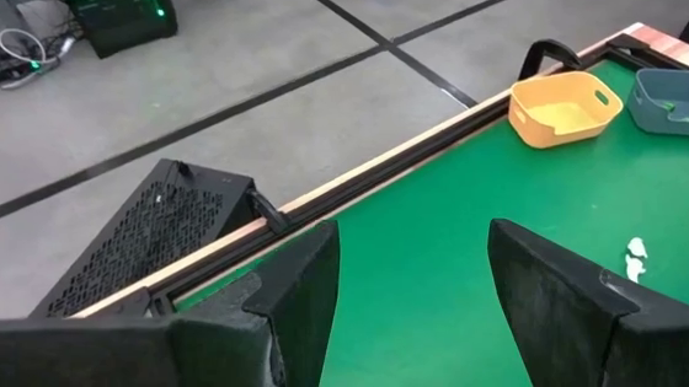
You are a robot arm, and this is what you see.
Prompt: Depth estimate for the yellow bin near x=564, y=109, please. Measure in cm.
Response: 67.4 cm.

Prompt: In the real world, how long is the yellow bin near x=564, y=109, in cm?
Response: 17.3 cm.

